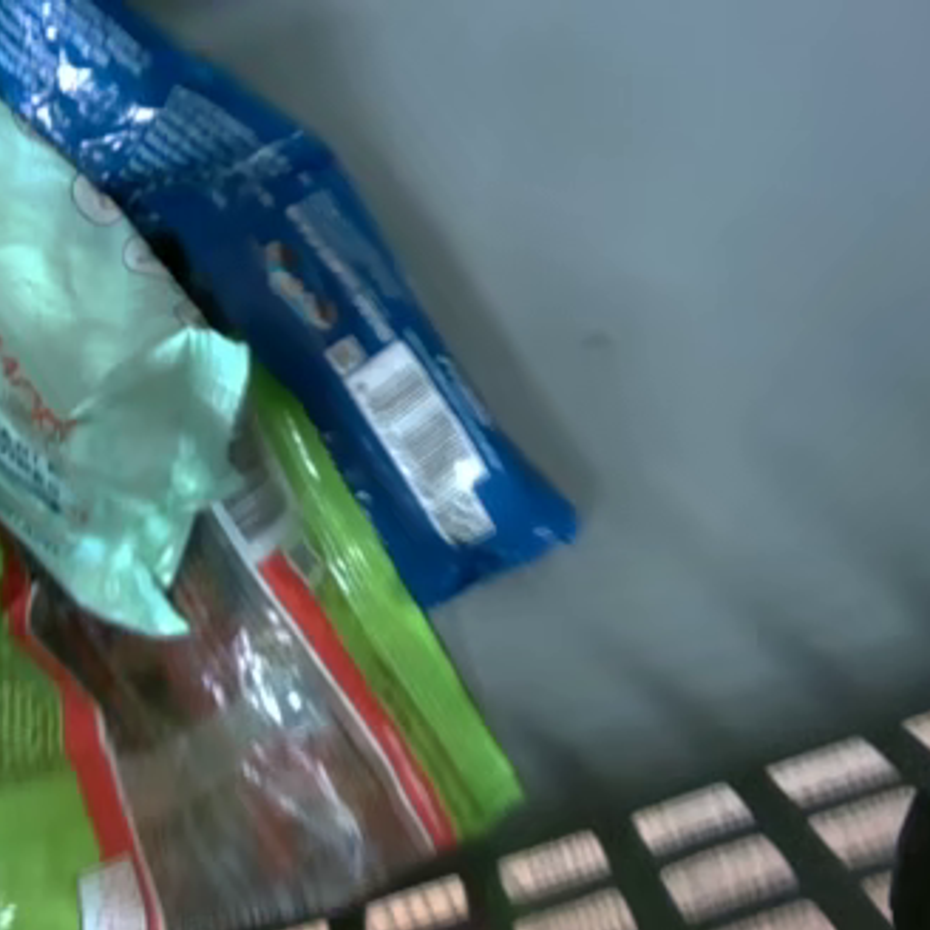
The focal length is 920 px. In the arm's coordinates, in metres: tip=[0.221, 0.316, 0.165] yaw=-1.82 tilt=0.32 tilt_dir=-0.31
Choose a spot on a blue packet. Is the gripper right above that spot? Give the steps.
Blue packet: pixel (219, 174)
Spot straight below the gripper: (383, 586)
Gap right in the picture ≈ -0.036 m
Gap up in the picture ≈ 0.091 m
Picture right, in the arm's axes = (cos(yaw), sin(yaw)) = (cos(-1.82), sin(-1.82)) = (-0.247, -0.969)
Picture up, in the arm's axes = (-sin(yaw), cos(yaw)) = (0.969, -0.247)
Move = gap right × picture right + gap up × picture up = -0.036 × (-0.247, -0.969) + 0.091 × (0.969, -0.247) = (0.097, 0.012) m
Target = tip + move = (0.221, 0.316) + (0.097, 0.012) = (0.318, 0.328) m
Length of the move = √(0.097² + 0.012²) = 0.098 m
Lined up (within 0.02 m)? 0.098 ≥ 0.02, so no
